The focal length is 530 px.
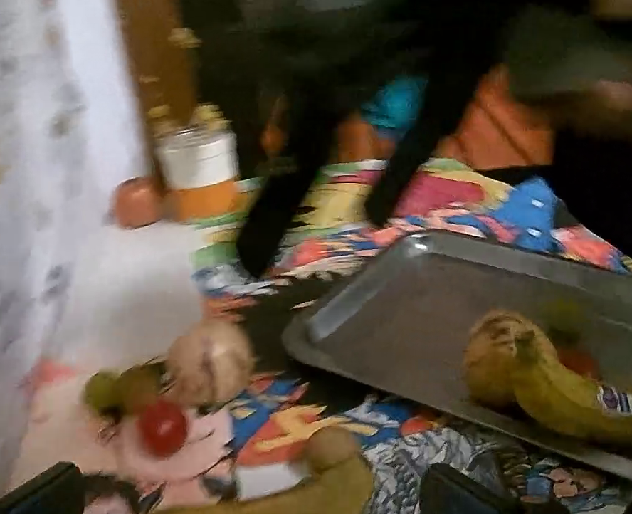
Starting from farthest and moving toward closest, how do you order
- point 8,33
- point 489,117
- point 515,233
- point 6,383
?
point 489,117, point 515,233, point 8,33, point 6,383

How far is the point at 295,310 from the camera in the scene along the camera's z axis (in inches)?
15.89

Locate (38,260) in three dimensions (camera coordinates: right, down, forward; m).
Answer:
(-0.193, -0.003, 0.334)

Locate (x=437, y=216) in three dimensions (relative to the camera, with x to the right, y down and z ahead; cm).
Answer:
(12.0, -4.1, 51.3)

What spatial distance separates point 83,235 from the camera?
1.709ft

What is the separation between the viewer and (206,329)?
0.296 metres

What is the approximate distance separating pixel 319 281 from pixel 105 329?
18.2 cm

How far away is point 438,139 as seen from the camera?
0.215 m

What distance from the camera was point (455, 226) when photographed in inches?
19.65

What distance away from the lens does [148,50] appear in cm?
61.5

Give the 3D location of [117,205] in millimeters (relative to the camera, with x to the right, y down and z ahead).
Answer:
(-240, -68, 612)

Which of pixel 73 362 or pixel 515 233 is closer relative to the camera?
pixel 73 362

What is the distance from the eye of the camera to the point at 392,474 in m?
0.240

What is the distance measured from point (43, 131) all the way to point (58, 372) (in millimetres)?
191

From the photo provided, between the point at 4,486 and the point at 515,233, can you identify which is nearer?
the point at 4,486

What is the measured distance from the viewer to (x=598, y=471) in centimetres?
21.9

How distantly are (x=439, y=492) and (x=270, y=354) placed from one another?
23.3 cm

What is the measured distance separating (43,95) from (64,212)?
101 millimetres

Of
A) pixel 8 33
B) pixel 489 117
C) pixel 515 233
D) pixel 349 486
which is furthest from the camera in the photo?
pixel 489 117

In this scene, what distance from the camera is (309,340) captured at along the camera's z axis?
348 mm

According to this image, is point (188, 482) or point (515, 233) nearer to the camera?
point (188, 482)

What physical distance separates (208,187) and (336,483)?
1.471 feet

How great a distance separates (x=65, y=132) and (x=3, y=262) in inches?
7.27
